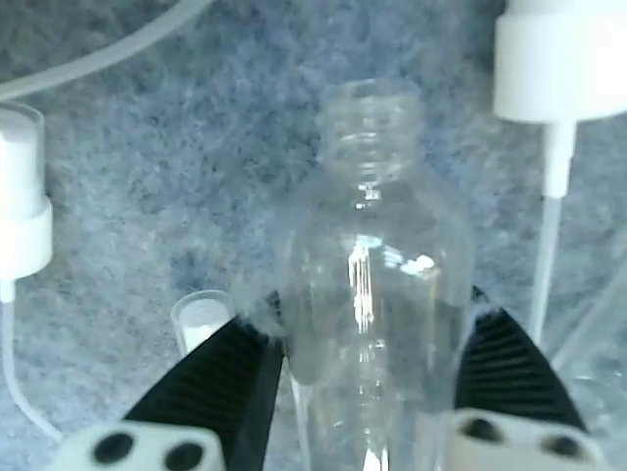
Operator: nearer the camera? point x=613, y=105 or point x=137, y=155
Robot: Point x=613, y=105, I think.
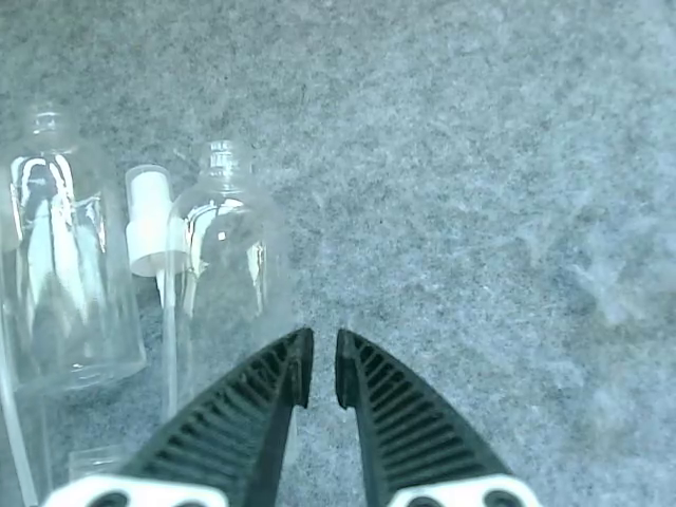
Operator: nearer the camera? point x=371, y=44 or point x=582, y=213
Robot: Point x=582, y=213, I think.
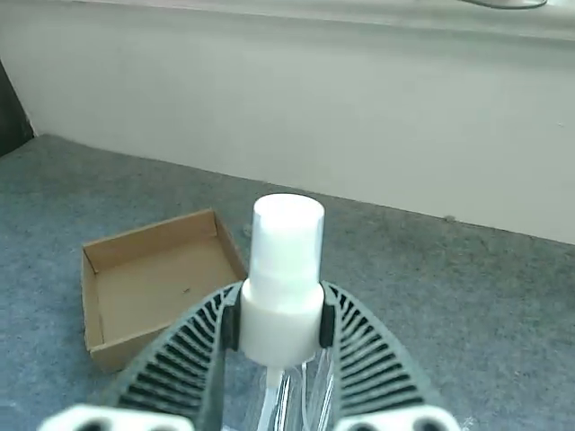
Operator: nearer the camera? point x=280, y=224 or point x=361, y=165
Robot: Point x=280, y=224, I think.
